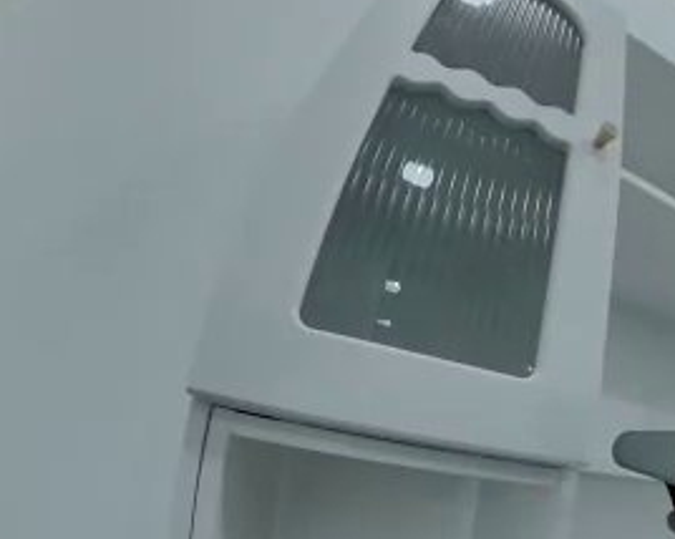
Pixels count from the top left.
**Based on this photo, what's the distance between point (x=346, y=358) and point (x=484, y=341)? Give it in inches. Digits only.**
3.9

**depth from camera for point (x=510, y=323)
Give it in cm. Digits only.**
26.3

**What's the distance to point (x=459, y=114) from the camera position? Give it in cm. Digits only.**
34.4

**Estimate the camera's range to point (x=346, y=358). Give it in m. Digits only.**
0.259

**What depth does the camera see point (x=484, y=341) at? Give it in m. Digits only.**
0.259

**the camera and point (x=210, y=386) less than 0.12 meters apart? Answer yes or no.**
no

